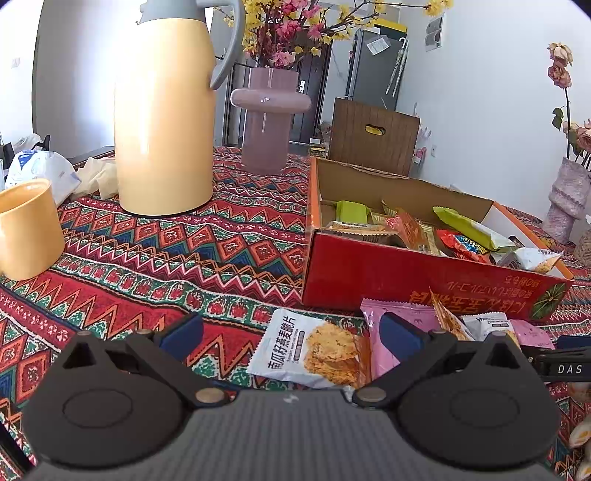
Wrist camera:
- So how far is the tablecloth at (166, 259) from the biscuit packet at (313, 347)?
A: 96mm
B: 166mm
- B
- So how far is the jug at (162, 111) from the surface at (393, 281)?
A: 287mm
B: 567mm
C: 146mm
- A
- So how far is the surface at (387, 58) from the surface at (395, 94)?
A: 426mm
B: 228mm
- A
- So how far is the surface at (233, 284) from the surface at (211, 116)?
A: 2098mm
B: 217mm
C: 984mm
D: 462mm
- B
- So how far is the surface at (252, 329) from the surface at (496, 326)?
A: 204mm
B: 95mm
C: 440mm
D: 44mm
- A
- Can you tell how far the biscuit packet at (313, 347) is from the camera?
A: 108mm
B: 173mm
- B
